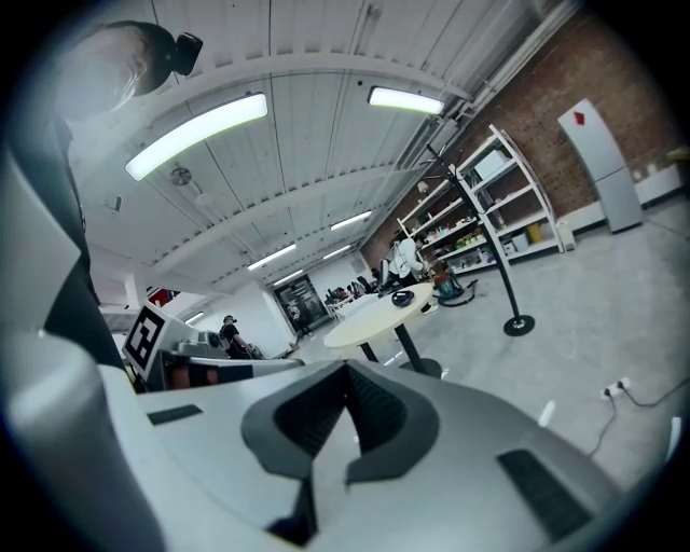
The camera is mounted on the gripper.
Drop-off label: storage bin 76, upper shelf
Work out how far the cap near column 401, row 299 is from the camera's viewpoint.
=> About 3.7ft.
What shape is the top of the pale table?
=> The tabletop is round.
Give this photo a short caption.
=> Gripper view of a workshop
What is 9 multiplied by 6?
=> 9 multiplied by 6 is 54.
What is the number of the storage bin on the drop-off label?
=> The label says storage bin 76.
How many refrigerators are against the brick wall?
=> Just one
